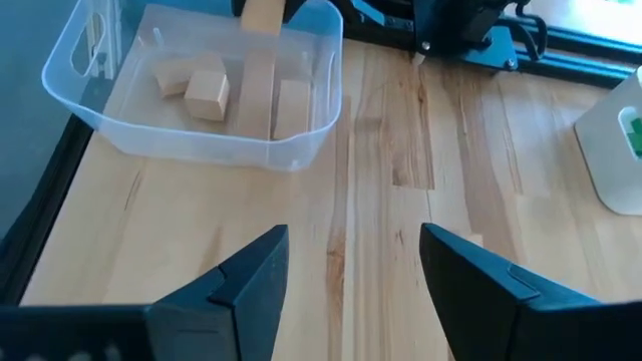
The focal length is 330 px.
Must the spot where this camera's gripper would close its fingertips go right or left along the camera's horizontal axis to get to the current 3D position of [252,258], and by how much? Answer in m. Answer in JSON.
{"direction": "left", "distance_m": 0.029}

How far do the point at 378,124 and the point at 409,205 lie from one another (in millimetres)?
91

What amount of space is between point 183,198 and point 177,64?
5.01 inches

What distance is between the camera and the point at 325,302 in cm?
25.9

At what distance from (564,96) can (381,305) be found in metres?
0.361

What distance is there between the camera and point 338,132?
0.327m

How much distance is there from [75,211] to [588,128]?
0.519 meters

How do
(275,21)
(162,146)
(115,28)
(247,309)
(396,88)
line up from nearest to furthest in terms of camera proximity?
(247,309) → (275,21) → (162,146) → (115,28) → (396,88)

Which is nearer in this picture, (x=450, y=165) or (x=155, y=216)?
(x=155, y=216)

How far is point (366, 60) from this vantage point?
1.225ft

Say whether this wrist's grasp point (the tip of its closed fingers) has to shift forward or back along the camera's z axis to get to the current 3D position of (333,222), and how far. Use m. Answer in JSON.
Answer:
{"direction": "forward", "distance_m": 0.178}

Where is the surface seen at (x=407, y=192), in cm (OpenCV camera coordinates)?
(7.7, 1.1, 31.4)

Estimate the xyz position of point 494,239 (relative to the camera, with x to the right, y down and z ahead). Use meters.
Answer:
(0.159, 0.056, 0.310)

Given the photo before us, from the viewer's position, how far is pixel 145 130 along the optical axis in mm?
233

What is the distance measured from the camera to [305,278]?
0.263 meters

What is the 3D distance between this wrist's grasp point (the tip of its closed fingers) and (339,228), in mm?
179

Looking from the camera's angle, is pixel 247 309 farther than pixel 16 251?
No

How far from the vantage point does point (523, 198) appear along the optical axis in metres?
0.335

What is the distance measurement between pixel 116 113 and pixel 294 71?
0.171 metres

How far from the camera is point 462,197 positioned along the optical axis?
32.2 centimetres

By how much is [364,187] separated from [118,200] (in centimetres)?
20.9

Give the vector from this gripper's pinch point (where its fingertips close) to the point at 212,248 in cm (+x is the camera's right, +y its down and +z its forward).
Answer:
(-10.3, 3.6, 15.1)

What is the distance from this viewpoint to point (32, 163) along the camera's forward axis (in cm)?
26.0

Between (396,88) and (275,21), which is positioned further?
(396,88)

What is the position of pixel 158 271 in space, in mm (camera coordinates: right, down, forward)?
(-128, 69, 246)

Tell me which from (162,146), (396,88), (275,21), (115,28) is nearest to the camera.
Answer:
(275,21)

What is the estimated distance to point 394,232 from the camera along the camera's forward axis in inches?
11.59
